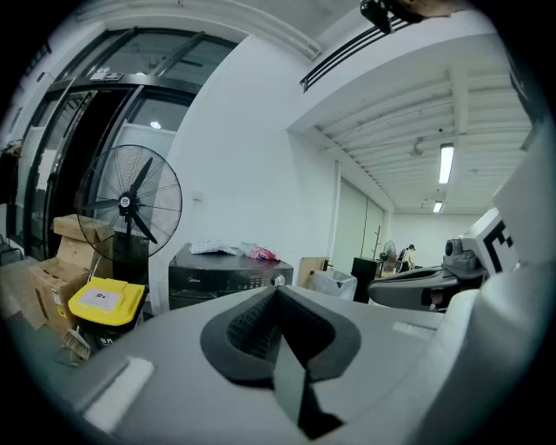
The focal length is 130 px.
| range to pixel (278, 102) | 56.9 inches |
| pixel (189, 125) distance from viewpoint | 37.4 inches |
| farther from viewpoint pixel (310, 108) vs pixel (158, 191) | Pixel (310, 108) |
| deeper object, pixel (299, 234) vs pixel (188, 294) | Pixel (299, 234) |
